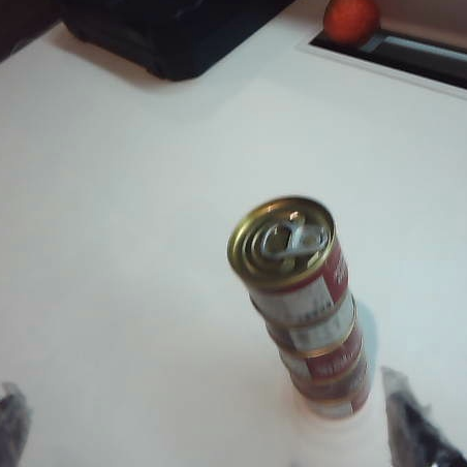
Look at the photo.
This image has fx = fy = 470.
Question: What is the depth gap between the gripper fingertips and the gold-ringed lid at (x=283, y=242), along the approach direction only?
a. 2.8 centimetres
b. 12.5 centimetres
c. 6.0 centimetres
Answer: b

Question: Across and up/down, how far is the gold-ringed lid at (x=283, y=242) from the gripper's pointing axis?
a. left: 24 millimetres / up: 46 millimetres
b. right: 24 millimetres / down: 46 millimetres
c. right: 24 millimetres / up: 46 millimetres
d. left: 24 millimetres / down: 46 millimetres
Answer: b

